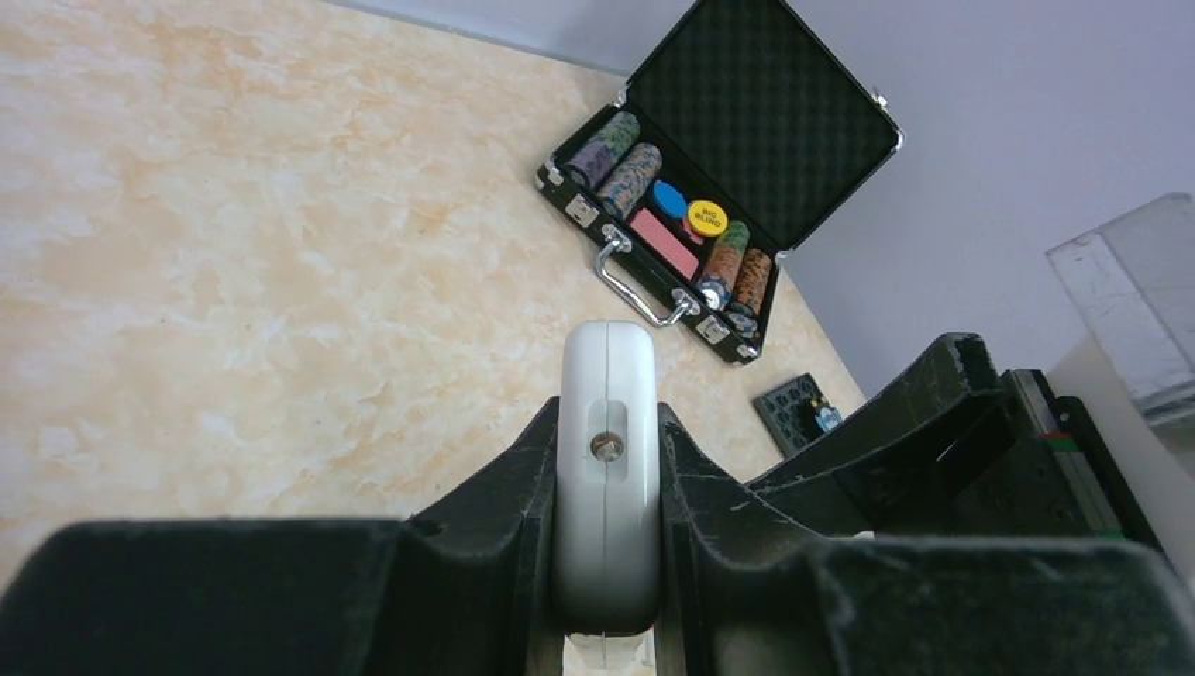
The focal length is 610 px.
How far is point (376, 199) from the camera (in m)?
0.485
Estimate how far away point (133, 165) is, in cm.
37.8
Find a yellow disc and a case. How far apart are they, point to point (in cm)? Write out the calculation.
Yellow disc: at (708, 217), depth ≈ 74.1 cm
Case: at (774, 134), depth ≈ 75.5 cm
Gap in the image plane ≈ 13.7 cm
Depth gap = 75.5 − 74.1 = 1.4 cm
Total distance = √(gap in the image plane² + depth gap²) = √(13.7² + 1.4²) = 13.8 cm
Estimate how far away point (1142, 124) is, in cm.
65.3
